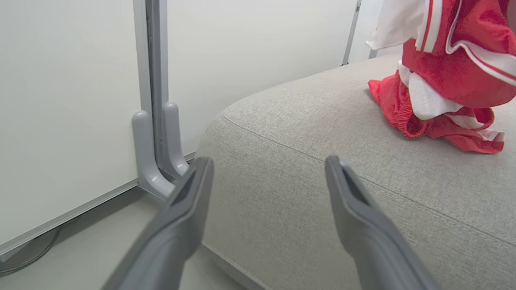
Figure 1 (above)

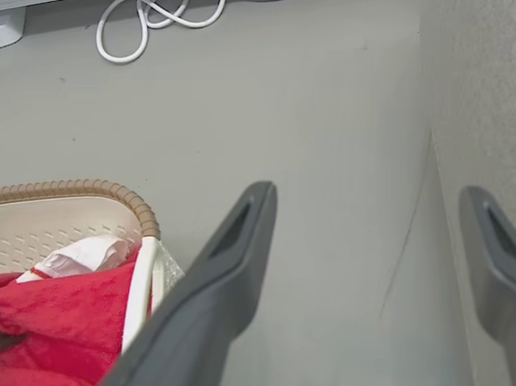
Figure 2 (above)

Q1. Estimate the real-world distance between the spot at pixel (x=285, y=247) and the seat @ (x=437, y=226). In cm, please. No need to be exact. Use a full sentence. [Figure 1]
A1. The estimated distance from the seat @ (x=437, y=226) to the spot at pixel (x=285, y=247) is 18 cm.

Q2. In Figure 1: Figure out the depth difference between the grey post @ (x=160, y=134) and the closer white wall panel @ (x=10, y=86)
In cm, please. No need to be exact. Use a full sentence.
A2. From the camera, the grey post @ (x=160, y=134) is more distant than the white wall panel @ (x=10, y=86) by 27 cm.

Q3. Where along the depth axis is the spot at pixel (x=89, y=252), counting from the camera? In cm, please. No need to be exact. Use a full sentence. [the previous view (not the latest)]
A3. The depth of the spot at pixel (x=89, y=252) is 61 cm.

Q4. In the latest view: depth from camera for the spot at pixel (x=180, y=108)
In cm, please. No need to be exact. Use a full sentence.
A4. The distance from the camera to the spot at pixel (x=180, y=108) is 61 cm.

